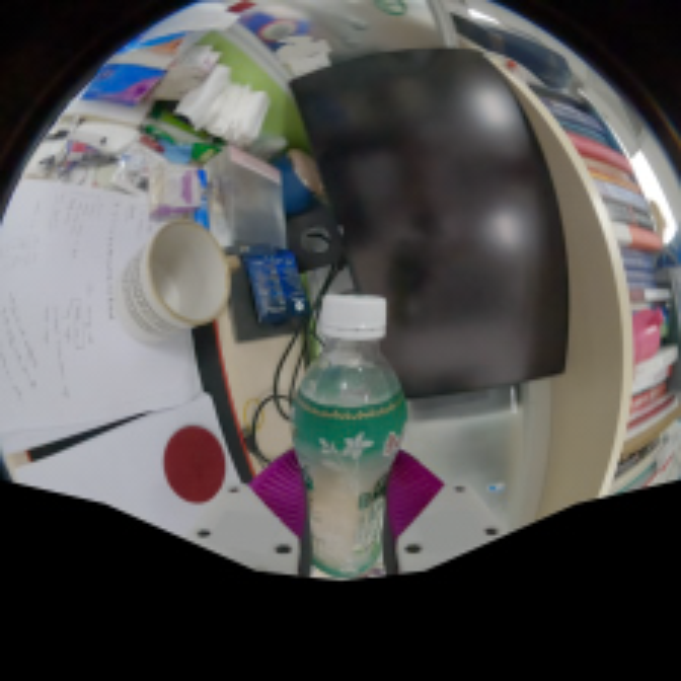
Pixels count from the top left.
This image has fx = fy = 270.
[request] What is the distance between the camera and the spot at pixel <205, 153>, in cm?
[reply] 26.1 cm.
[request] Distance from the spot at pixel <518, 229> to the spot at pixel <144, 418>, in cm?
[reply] 47.4 cm.
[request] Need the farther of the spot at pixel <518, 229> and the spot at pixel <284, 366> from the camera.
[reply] The spot at pixel <284, 366>.
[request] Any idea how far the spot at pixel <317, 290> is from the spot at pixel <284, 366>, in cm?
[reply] 15.3 cm.
